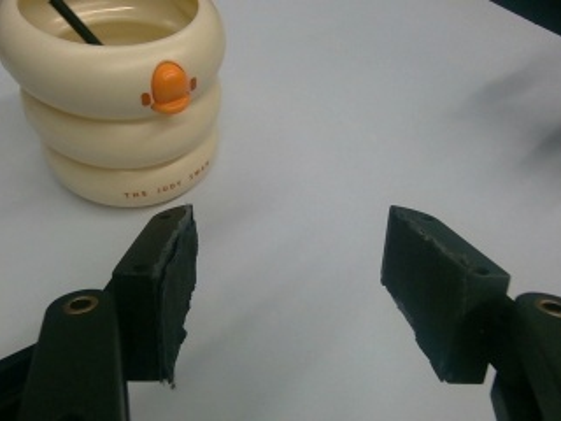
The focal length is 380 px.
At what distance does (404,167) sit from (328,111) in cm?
7.4

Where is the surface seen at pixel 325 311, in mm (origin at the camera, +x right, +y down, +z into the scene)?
(24, 54, 207)

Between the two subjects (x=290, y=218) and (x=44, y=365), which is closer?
(x=44, y=365)

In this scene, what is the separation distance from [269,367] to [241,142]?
15.1 cm

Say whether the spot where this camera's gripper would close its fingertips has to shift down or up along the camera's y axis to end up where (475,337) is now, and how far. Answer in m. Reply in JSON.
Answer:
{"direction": "down", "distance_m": 0.017}

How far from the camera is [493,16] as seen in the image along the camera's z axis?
47.3 centimetres

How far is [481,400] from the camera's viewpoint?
196mm

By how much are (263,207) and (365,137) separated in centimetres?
11.0

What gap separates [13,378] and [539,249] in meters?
0.297

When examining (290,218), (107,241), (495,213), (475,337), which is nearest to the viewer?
(475,337)

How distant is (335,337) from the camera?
0.654 ft

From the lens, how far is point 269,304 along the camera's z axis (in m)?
0.203

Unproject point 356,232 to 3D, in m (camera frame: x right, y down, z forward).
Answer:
(0.047, 0.014, 0.242)

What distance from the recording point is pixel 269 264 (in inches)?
8.53

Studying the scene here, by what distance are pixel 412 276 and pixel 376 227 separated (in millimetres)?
162

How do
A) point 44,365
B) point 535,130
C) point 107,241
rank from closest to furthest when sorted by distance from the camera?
1. point 44,365
2. point 107,241
3. point 535,130

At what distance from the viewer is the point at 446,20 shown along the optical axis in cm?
44.7

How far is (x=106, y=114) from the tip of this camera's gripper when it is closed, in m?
0.101

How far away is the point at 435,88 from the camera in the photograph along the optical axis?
358 mm

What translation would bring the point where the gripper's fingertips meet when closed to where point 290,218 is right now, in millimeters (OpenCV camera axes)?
(3, -3, 124)

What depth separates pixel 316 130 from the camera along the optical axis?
29.2 cm

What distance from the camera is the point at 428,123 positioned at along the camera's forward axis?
0.323m

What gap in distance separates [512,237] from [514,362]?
23.0cm

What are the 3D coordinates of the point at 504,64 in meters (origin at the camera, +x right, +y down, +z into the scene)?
(0.232, -0.153, 0.409)

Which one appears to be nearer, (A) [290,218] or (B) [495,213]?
(A) [290,218]

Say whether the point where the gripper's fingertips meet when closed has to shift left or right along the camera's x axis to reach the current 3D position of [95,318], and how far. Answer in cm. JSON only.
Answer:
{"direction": "left", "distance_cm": 3.4}
